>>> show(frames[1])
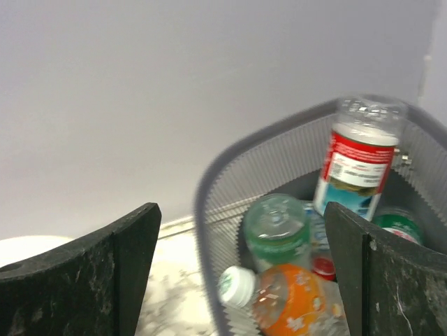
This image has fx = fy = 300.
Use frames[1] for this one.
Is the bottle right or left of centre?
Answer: right
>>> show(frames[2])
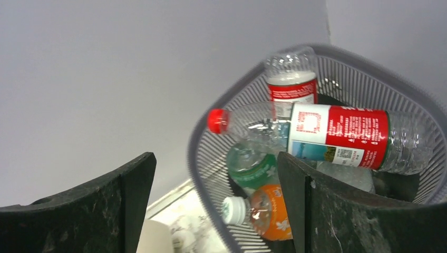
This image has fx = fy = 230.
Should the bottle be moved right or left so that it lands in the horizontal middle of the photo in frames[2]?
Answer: left
